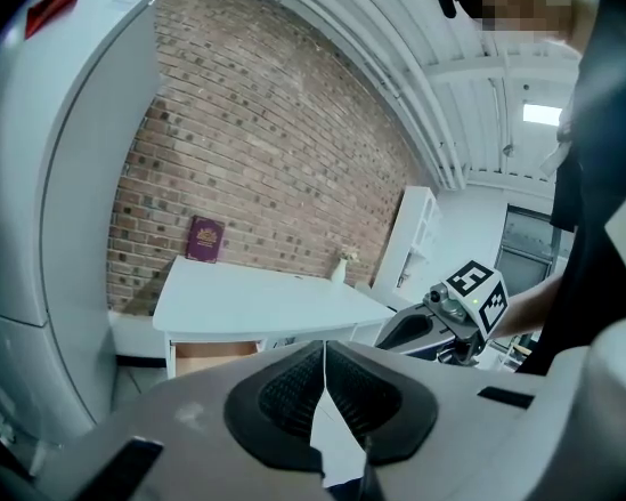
Give me the depth of the table at (x=259, y=304).
Options: 0.63 meters | 0.23 meters | 0.38 meters

0.63 meters

Compute the depth of pixel (x=359, y=186) in camera coordinates.
Options: 1.38 meters | 0.79 meters

1.38 meters

how far pixel (x=359, y=186) from pixel (x=287, y=111)
Options: 1.74 meters | 0.79 meters

0.79 meters

Pixel (x=363, y=322) is how far from the camera?
Options: 0.52 meters | 0.83 meters | 1.33 meters

0.83 meters

